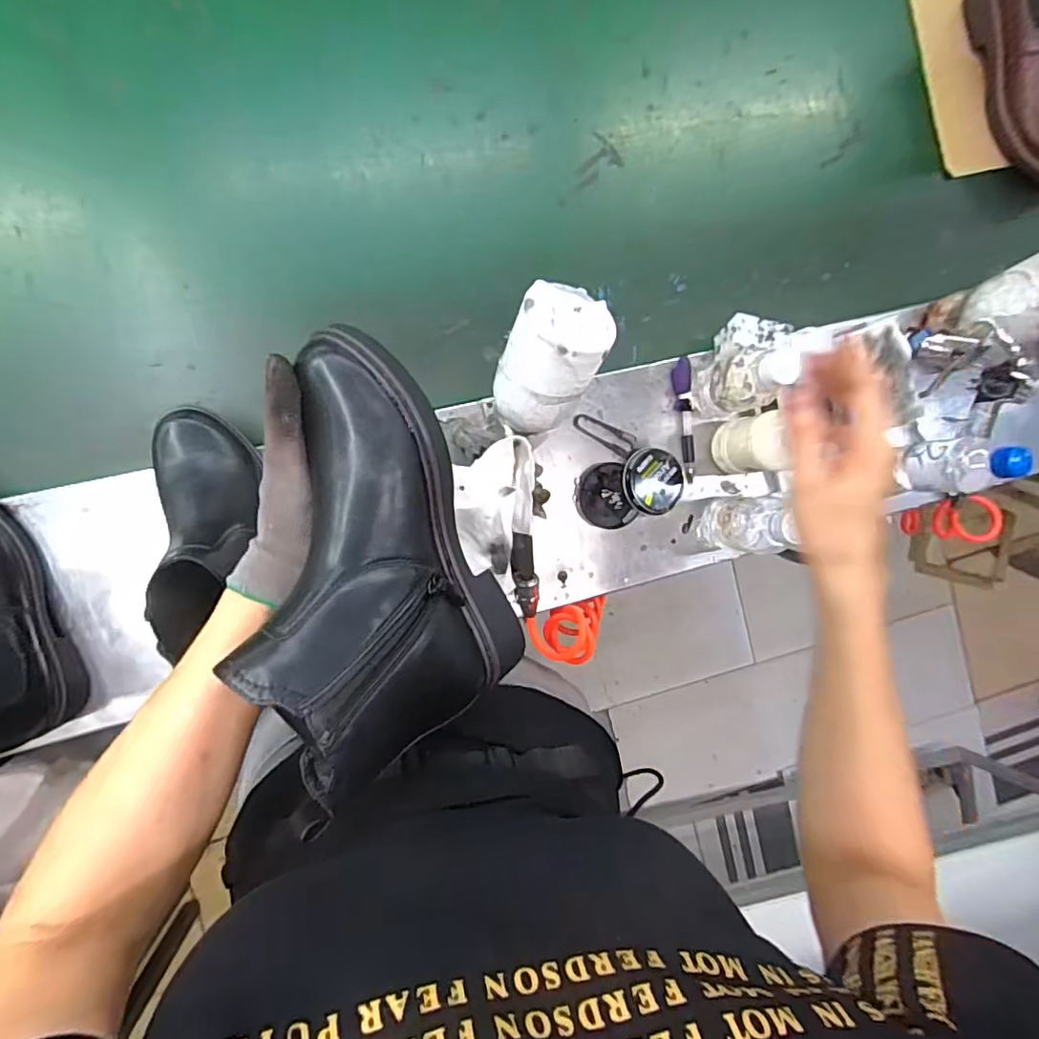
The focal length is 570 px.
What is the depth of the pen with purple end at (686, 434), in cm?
60.6
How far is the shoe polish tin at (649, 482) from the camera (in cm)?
60.2
